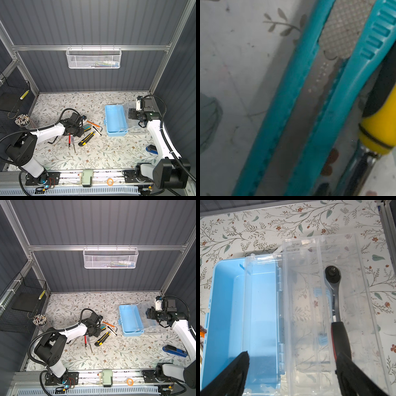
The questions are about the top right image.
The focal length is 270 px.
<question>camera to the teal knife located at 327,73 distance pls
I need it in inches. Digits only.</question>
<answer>4.2</answer>
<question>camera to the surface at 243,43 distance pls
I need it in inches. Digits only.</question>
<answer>4.8</answer>
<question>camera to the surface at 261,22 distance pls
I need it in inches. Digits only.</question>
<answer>4.7</answer>
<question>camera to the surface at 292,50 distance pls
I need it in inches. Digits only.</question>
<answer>4.7</answer>
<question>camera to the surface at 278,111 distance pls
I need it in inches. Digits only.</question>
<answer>4.4</answer>
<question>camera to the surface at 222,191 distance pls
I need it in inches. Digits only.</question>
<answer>5.4</answer>
